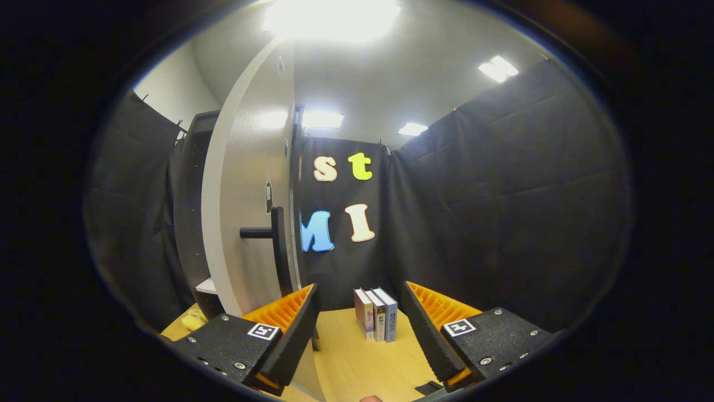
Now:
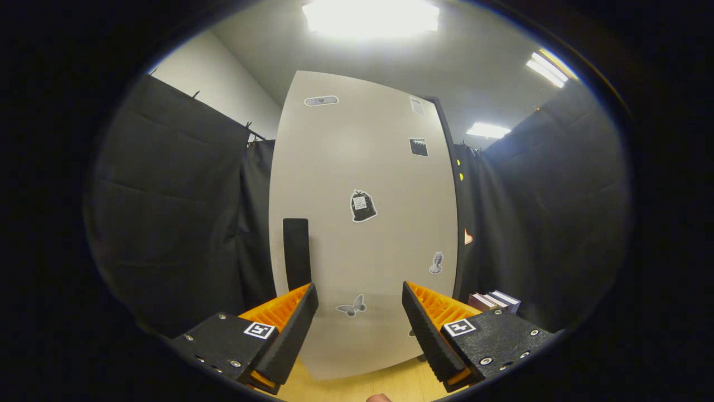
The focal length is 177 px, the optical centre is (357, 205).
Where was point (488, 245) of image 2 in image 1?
[393, 243]
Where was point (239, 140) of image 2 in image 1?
[170, 138]
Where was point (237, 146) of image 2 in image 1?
[168, 144]
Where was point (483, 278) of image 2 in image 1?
[390, 275]
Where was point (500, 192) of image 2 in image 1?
[405, 191]
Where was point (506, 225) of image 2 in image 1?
[409, 222]
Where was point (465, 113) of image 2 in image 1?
[397, 114]
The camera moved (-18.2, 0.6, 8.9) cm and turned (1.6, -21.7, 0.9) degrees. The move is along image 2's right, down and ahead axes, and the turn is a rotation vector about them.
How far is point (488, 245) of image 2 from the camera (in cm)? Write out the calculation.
In image 1: (393, 243)
Lens distortion: too large to triangulate
Depth by eye ≈ 83.0 cm
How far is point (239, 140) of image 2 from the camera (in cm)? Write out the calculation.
In image 1: (170, 138)
Lens distortion: too large to triangulate
Depth by eye ≈ 88.8 cm
